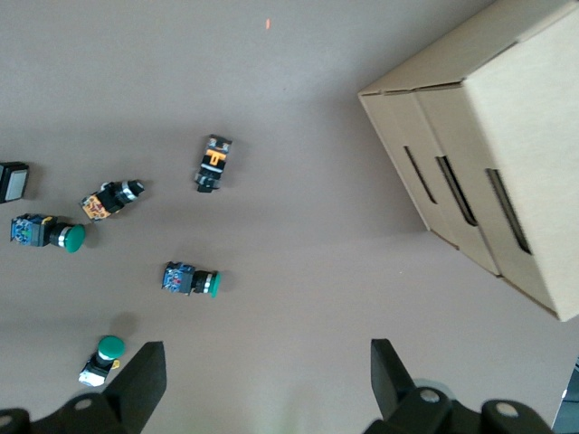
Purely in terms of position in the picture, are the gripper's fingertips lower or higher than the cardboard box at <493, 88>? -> The gripper's fingertips are lower in the picture.
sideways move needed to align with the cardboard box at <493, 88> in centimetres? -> The horizontal offset in the image from the tool tip to the cardboard box at <493, 88> is 15.3cm right.
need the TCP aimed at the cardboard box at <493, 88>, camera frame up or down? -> Per the wrist feed, pointing the jaws at the cardboard box at <493, 88> needs a move up.
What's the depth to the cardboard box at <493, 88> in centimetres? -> The depth of the cardboard box at <493, 88> is 24.2cm.
